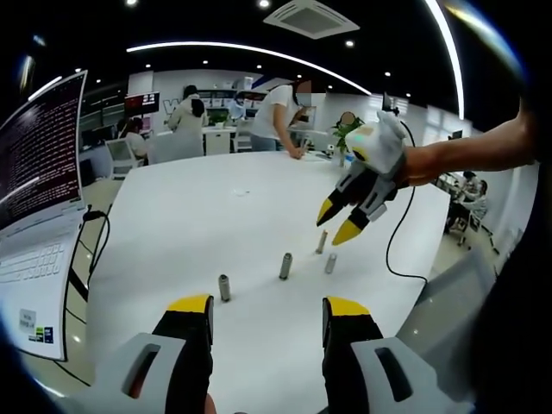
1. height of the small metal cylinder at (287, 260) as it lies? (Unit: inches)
around 2.1 inches
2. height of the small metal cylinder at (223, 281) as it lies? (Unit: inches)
around 2.2 inches
